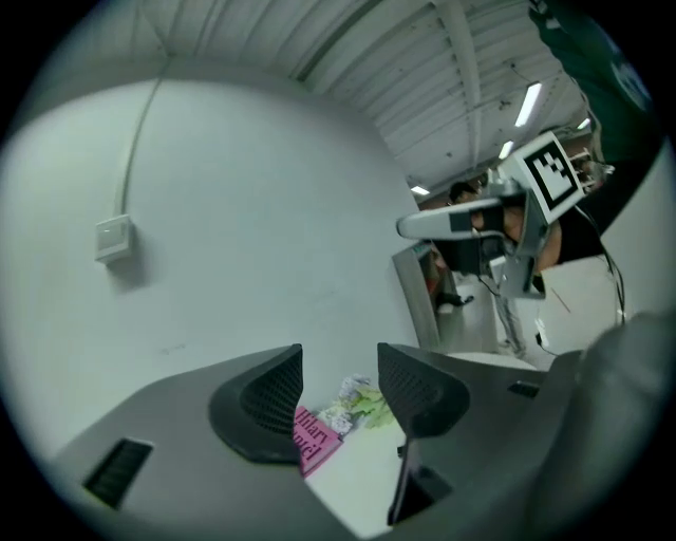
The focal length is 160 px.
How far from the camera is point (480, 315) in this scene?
2.814 ft

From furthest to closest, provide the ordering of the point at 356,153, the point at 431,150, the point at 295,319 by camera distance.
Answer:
the point at 431,150 > the point at 356,153 > the point at 295,319

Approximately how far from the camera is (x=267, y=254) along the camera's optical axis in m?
0.413

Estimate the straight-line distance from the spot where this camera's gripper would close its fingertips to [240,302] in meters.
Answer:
0.334

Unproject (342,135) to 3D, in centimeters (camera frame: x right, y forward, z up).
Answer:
(3.3, 87.4, 88.7)

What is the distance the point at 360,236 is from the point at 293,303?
437 millimetres

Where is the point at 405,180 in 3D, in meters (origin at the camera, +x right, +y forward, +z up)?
(0.719, 1.496, 0.952)

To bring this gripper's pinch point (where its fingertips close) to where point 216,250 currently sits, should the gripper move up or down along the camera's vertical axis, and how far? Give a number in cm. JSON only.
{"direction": "up", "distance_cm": 9.7}

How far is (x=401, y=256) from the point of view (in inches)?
32.21

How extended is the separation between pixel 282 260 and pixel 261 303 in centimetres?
13.5

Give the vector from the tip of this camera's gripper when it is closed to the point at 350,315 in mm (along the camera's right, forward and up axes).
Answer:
(36, 449, -115)

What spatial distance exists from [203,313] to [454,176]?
627.8 centimetres

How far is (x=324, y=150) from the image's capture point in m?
0.699

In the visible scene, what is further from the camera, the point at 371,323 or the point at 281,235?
the point at 371,323

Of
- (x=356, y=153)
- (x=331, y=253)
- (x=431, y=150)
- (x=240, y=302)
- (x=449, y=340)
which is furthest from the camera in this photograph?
(x=431, y=150)

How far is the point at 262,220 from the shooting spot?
422 mm

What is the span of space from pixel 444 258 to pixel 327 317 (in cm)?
39.5

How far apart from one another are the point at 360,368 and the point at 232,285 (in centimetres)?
50.8

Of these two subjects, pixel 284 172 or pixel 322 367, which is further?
pixel 284 172

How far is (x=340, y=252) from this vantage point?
0.601 m

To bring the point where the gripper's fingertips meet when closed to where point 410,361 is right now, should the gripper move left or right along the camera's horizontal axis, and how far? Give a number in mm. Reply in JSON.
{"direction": "right", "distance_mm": 26}

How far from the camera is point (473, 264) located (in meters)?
0.162

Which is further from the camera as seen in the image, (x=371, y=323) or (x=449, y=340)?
(x=449, y=340)

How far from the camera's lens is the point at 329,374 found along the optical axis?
1.454 ft

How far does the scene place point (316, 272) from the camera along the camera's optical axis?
50.6 cm

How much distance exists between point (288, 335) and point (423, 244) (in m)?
1.223

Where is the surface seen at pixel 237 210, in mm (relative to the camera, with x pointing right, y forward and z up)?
(-274, 377, 159)
